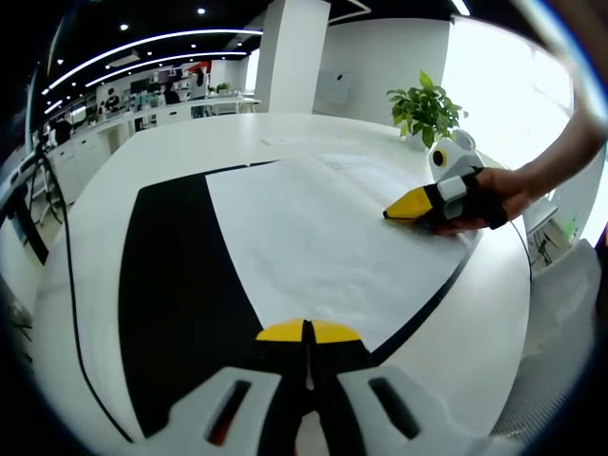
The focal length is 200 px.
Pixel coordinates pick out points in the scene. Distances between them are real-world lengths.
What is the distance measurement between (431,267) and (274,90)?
9.359 ft

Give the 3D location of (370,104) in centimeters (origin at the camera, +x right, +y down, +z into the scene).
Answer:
(94.3, -180.5, 243.2)

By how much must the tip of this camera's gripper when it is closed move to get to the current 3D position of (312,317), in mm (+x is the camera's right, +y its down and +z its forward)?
(0, 1, 9)

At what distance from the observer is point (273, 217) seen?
206 millimetres

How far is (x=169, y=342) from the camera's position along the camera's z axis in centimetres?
9.1

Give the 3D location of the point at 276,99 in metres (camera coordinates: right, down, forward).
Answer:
(-0.409, -1.772, 2.330)

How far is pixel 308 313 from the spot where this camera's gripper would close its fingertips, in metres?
0.012

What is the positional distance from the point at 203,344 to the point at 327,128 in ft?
2.428

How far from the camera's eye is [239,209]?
211 mm

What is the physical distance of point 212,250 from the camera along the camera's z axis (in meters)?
0.161

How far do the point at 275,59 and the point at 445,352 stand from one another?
2.973 meters

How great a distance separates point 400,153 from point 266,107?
2471mm

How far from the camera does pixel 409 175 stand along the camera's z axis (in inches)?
15.92

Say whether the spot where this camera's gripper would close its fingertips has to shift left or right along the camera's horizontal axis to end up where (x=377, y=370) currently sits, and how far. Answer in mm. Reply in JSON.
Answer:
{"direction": "right", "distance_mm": 22}

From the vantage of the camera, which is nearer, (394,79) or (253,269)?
(253,269)

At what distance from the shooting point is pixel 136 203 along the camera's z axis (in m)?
0.196

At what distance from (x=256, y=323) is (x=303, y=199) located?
15.7cm

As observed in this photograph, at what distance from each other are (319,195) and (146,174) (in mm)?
307

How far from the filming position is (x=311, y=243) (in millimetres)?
181

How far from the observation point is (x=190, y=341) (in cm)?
9.7

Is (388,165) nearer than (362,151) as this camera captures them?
Yes

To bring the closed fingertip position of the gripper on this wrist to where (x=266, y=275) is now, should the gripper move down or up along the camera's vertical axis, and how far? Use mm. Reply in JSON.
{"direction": "up", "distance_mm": 22}

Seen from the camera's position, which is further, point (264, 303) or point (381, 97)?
point (381, 97)

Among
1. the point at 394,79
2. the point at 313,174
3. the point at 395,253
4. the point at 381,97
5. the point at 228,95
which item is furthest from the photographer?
the point at 228,95

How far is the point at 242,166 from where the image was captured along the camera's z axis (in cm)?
30.8

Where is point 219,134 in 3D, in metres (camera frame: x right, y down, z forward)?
(-0.242, -0.261, 0.479)

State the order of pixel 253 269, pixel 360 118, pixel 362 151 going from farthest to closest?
pixel 360 118
pixel 362 151
pixel 253 269
